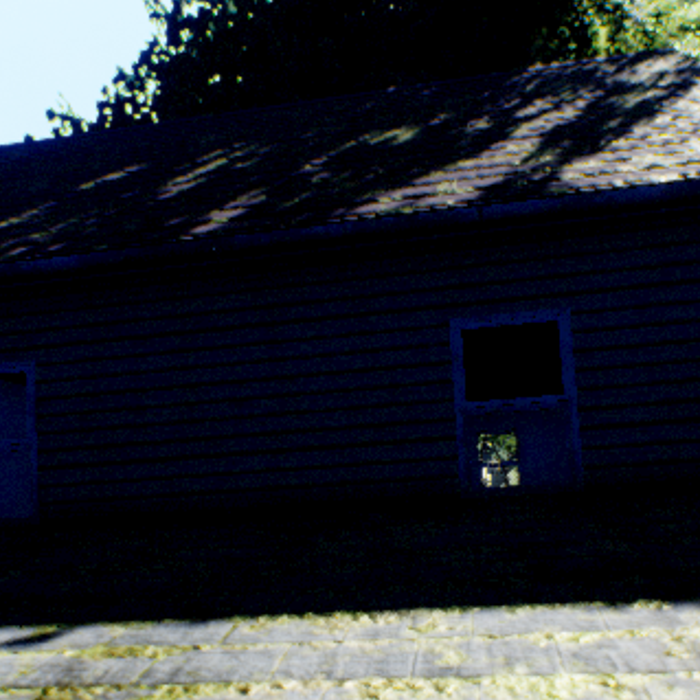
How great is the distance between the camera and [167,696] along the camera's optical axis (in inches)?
100

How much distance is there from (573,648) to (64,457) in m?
5.44

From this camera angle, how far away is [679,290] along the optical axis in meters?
5.93

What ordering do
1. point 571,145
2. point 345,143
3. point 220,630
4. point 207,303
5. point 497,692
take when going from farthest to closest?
point 345,143, point 571,145, point 207,303, point 220,630, point 497,692

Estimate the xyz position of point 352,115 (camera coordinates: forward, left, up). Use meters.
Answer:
(11.04, -0.06, 3.37)

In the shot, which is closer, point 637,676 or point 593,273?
point 637,676

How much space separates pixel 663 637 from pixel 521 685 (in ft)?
2.33

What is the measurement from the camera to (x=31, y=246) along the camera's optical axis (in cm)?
724

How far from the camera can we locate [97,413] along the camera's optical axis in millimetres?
6726

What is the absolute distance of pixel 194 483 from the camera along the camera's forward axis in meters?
6.40

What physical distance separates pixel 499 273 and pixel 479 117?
3871 mm

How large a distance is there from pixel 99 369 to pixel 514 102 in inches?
258

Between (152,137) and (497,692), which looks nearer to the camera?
(497,692)

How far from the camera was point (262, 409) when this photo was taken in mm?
6424

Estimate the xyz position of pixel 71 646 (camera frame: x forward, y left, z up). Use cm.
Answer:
(321, 132, -141)

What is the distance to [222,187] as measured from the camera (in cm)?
820

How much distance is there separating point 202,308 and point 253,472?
1615mm

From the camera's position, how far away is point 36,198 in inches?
365

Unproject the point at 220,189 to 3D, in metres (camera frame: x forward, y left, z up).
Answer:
(8.12, 1.40, 1.68)

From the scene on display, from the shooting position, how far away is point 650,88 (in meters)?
9.31

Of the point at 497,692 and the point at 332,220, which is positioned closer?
the point at 497,692

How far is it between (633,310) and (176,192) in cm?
514

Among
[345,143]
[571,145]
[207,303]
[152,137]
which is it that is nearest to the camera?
[207,303]
